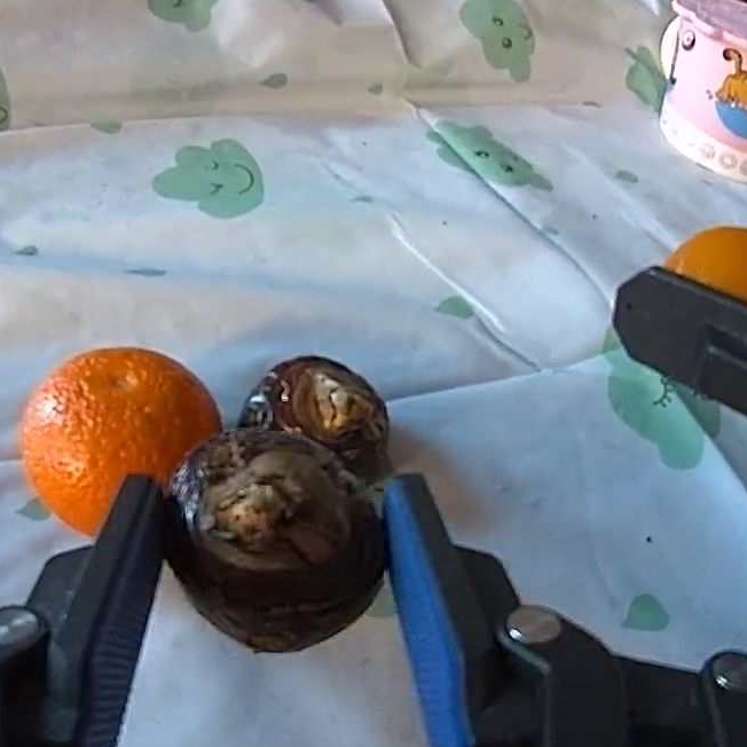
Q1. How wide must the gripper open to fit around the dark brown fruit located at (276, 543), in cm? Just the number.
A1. 3.4

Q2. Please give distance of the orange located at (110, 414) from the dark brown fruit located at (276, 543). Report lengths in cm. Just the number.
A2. 5.3

